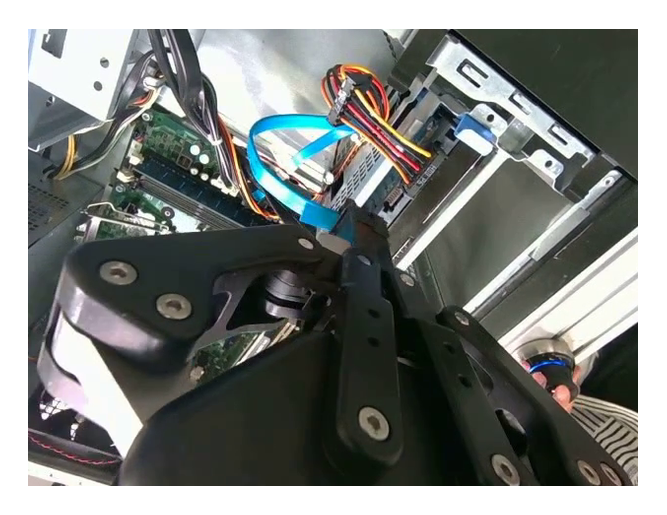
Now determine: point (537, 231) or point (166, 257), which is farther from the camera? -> point (537, 231)
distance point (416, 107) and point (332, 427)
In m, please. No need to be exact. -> 0.17 m
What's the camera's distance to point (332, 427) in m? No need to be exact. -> 0.06 m
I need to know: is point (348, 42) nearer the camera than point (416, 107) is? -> no
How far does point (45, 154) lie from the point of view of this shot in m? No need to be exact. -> 0.33 m
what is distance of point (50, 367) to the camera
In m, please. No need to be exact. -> 0.08 m
